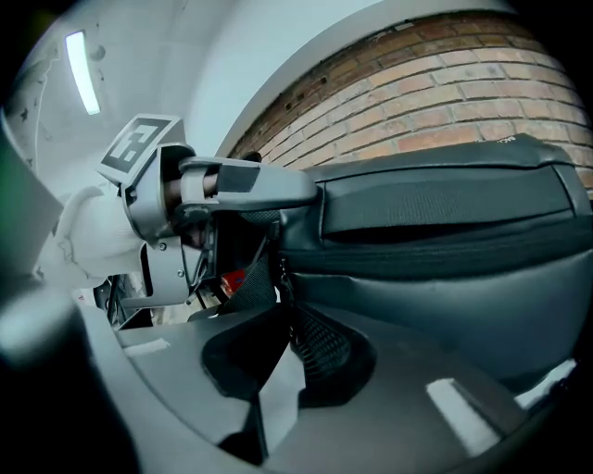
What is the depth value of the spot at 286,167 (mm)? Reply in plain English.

It's 607 millimetres away.

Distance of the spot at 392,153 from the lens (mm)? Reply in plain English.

311 millimetres from the camera.

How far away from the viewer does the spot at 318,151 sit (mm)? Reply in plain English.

Its depth is about 474 millimetres.

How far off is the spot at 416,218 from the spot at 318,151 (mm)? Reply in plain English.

It's about 508 millimetres.

